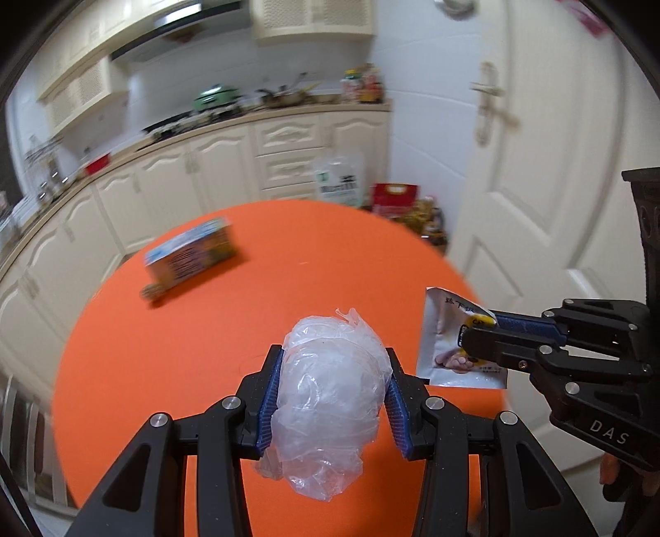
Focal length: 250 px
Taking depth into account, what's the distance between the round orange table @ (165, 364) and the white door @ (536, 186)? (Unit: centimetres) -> 69.4
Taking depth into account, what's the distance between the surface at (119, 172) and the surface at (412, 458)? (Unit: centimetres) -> 209.2
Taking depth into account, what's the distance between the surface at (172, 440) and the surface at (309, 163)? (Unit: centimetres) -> 166.7
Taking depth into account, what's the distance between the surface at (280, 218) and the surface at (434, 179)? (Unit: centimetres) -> 94.7
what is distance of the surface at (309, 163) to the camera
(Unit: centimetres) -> 152.0
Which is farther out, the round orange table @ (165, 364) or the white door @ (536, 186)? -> white door
